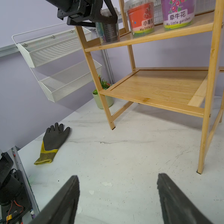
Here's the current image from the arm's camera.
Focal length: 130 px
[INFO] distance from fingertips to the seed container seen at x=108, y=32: 32.1 centimetres
